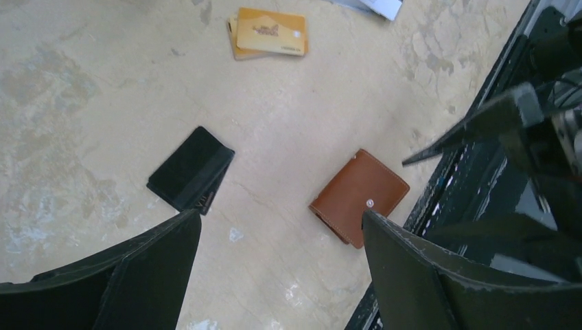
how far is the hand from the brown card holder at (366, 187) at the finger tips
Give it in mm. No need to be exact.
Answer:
238mm.
